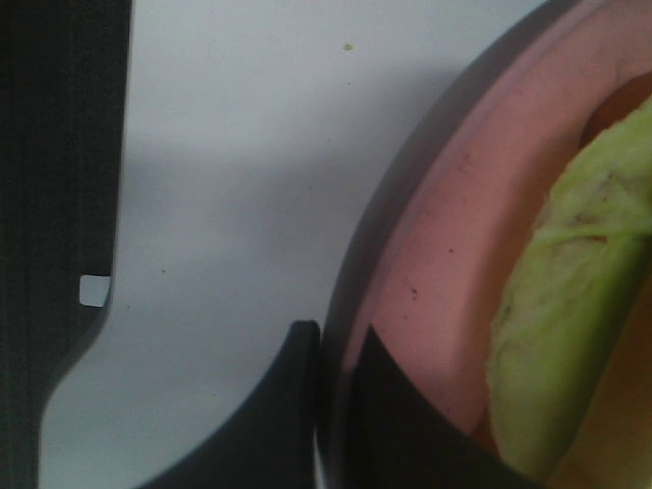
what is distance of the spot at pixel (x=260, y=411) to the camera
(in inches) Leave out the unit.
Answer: 3.1
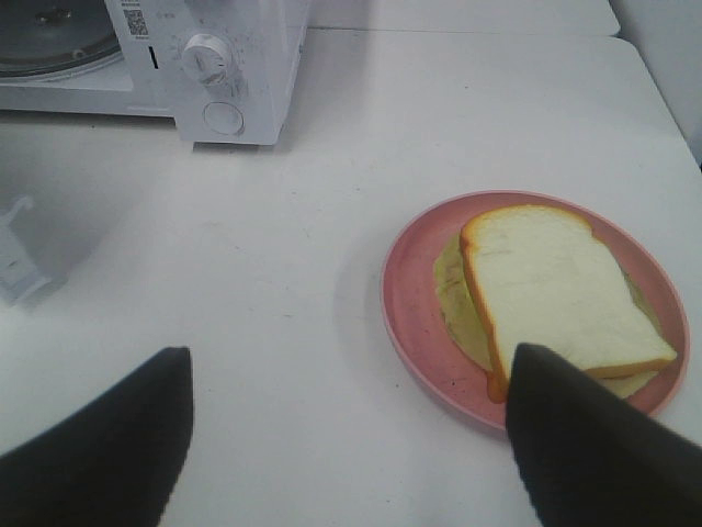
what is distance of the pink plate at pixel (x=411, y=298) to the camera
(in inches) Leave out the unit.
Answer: 16.4
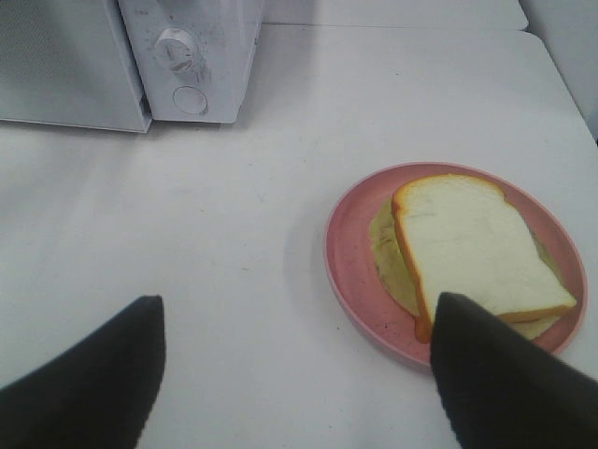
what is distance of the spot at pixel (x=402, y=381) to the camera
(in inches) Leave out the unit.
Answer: 13.9
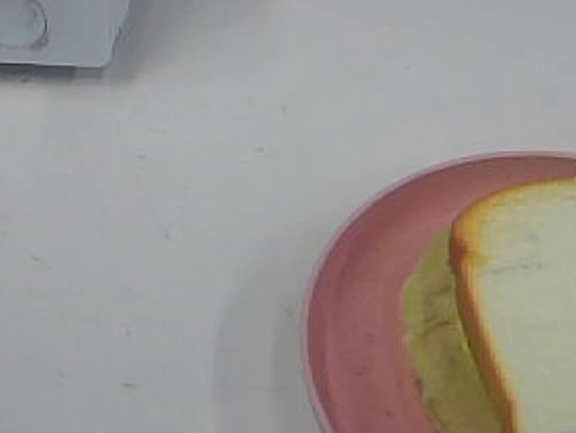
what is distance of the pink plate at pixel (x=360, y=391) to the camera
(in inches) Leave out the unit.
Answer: 15.9
